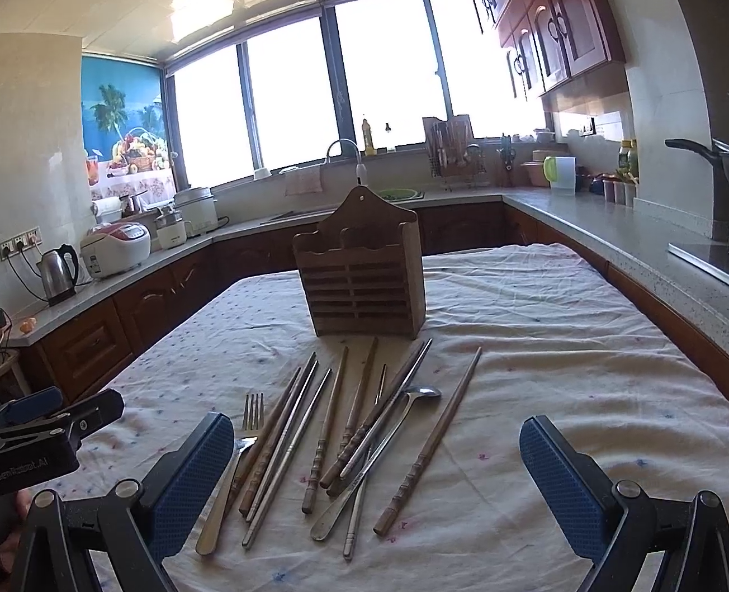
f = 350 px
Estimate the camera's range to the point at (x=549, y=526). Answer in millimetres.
Somewhere near 149 millimetres.
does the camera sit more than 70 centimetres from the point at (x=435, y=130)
Yes
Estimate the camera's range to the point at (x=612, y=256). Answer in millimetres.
Estimated at 460 millimetres.
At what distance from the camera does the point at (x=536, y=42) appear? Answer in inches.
It's about 41.3 inches away.
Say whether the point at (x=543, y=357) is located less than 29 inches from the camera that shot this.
Yes
